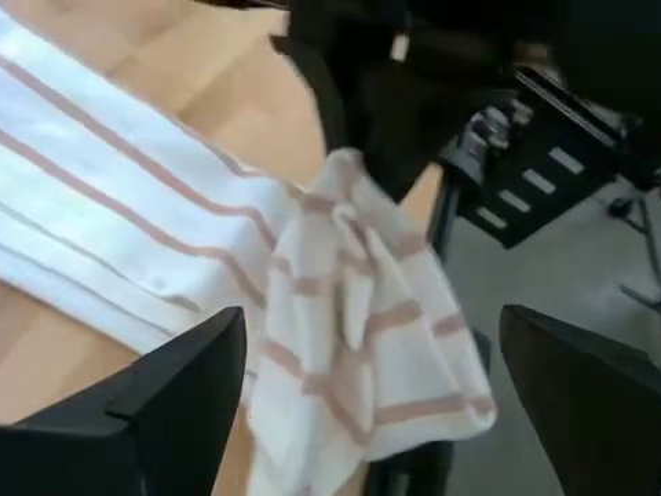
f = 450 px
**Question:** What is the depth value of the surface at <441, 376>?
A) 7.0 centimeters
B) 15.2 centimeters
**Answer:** B)

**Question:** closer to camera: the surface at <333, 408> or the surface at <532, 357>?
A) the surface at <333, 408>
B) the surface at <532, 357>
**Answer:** B)

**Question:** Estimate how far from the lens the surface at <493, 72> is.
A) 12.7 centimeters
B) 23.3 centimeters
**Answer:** A)

